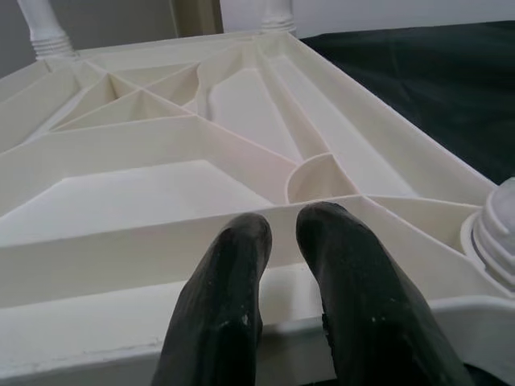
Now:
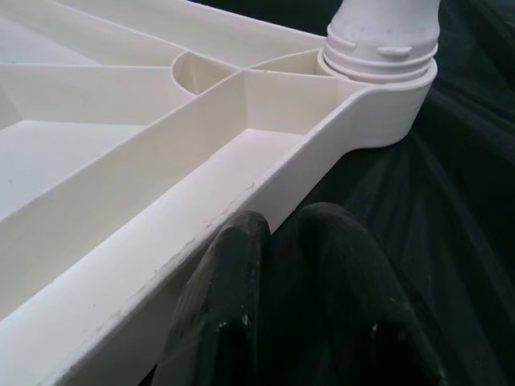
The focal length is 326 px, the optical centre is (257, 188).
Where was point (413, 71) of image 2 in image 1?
out of view
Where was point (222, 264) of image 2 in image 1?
on the gripper
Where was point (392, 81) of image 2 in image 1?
out of view
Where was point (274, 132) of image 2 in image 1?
out of view
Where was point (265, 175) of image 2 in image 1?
out of view
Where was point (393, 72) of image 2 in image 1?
out of view
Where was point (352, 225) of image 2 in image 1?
on the gripper
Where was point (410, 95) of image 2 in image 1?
out of view
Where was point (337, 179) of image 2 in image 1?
out of view
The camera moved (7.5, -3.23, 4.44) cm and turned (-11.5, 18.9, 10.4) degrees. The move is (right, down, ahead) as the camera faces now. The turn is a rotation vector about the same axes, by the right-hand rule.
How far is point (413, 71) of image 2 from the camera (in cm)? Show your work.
Same point in image 1: out of view, so can't triangulate
Depth ≈ 15.5 cm
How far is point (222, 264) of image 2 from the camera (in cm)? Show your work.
Same point in image 1: it moves with the camera, so can't triangulate
Depth ≈ 6.8 cm
